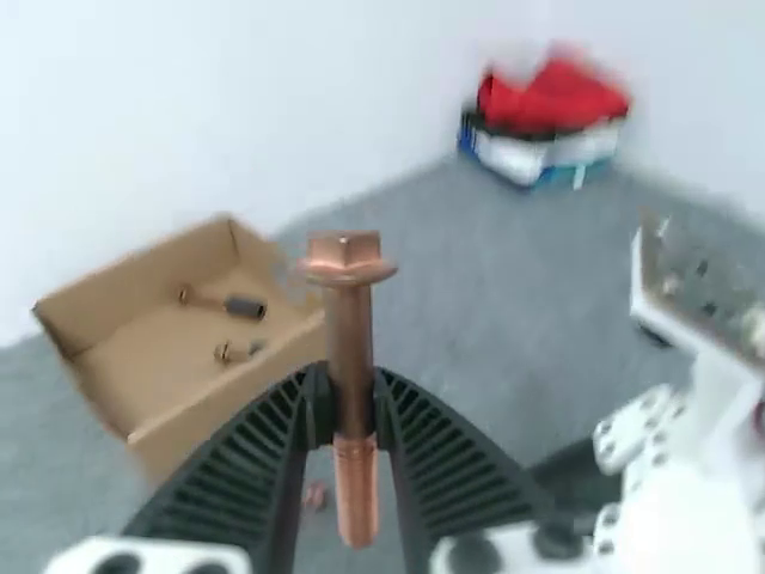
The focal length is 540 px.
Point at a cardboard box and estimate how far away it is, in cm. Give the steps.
Location: (134, 347)
Endpoints: (88, 400), (279, 254)
Apparent span = sqrt((279 - 88)^2 + (400 - 254)^2) = 240 px
Real span ≈ 19.8 cm
Depth = focal length * real span / apparent span = 540 * 19.8 / 240 = 44.5 cm
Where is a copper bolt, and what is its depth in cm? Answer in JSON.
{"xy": [343, 263], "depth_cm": 10.0}
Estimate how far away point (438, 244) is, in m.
0.605
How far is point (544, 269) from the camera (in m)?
0.568
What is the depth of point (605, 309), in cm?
52.4
